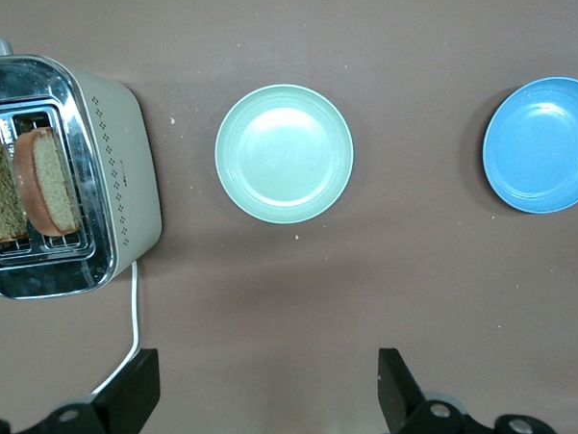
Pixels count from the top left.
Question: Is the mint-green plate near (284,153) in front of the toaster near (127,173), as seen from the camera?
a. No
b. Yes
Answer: a.

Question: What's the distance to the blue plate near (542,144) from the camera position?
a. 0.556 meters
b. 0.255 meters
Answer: a.

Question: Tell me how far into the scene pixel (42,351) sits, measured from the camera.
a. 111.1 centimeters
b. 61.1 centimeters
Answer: b.

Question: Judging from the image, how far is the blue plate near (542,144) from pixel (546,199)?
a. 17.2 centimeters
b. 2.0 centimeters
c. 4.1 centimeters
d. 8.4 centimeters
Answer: d.

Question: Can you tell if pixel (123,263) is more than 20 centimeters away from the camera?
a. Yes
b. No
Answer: a.

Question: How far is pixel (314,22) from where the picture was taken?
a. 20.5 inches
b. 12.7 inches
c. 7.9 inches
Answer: a.

